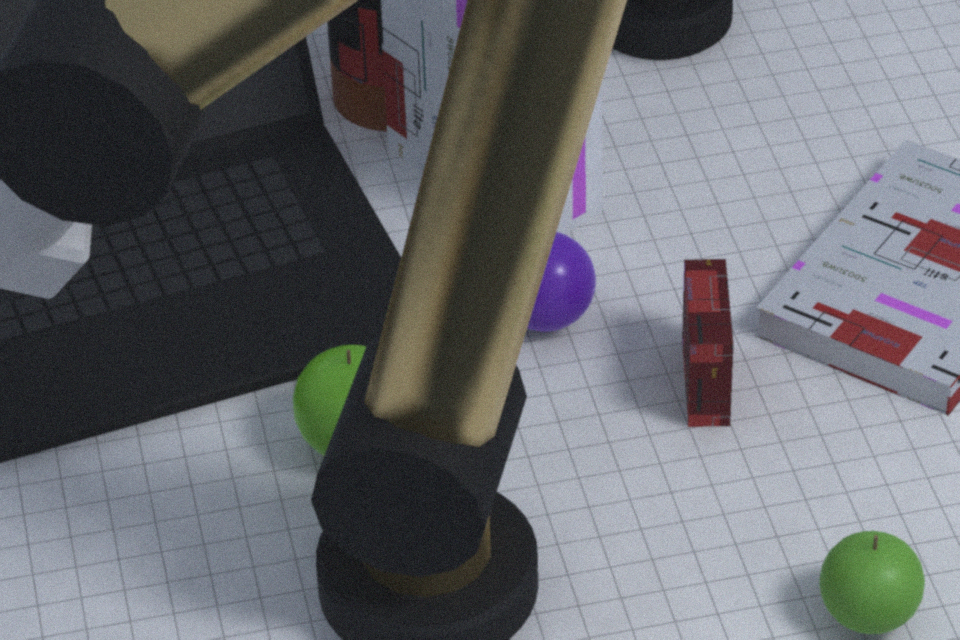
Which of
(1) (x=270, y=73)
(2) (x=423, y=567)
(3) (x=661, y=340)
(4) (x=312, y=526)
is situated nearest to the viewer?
(2) (x=423, y=567)

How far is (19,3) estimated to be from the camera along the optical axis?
2.04 m

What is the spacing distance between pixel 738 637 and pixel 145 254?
0.51 m

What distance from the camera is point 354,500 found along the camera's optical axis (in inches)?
66.52

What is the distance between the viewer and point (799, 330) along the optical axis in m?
1.94

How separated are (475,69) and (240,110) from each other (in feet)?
2.08

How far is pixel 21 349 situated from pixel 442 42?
343mm

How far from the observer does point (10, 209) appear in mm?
1550

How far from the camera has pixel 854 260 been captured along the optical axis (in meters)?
1.98

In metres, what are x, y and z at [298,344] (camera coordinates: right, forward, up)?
(-0.118, 1.956, -0.016)

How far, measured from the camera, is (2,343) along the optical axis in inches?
77.32

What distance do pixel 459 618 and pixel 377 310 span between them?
0.30m

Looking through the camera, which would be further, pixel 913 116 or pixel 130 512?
pixel 913 116

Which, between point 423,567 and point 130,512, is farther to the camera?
point 130,512

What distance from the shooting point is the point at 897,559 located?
5.713 ft

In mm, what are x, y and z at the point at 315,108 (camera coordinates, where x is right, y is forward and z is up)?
(-116, 2126, 149)

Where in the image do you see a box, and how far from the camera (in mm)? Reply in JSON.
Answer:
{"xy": [707, 343], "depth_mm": 1858}

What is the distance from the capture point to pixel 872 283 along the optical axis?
1.97m
